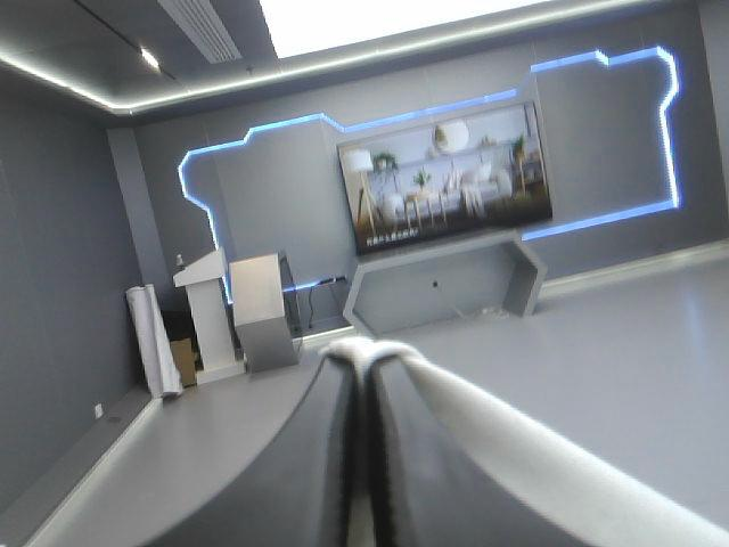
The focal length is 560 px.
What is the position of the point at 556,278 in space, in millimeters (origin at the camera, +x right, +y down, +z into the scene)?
(1682, 284, 4843)

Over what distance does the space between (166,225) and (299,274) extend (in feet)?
4.06

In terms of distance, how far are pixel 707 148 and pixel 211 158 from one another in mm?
4223

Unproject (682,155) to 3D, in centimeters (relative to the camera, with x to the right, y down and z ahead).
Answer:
(272.1, -75.9, 479.9)

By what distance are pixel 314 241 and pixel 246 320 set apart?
3.260 ft

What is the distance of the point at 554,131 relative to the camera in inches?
188.57

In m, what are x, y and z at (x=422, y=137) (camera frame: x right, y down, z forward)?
(0.539, -0.941, 4.893)

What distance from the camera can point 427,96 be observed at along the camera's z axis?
4843 millimetres

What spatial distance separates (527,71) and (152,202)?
3427 mm

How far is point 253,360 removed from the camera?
4.37 m

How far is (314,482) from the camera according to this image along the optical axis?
0.237ft

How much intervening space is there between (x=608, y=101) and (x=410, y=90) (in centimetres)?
166.4

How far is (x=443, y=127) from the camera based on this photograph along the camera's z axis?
488.9cm

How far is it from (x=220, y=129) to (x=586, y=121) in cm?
312.5

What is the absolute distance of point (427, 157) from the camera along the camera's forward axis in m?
4.90

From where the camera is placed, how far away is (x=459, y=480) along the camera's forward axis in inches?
2.87

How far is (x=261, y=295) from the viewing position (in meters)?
4.42

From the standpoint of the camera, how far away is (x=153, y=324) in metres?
4.46

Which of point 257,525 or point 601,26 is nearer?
point 257,525

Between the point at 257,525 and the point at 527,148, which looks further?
the point at 527,148

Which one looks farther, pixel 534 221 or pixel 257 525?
pixel 534 221
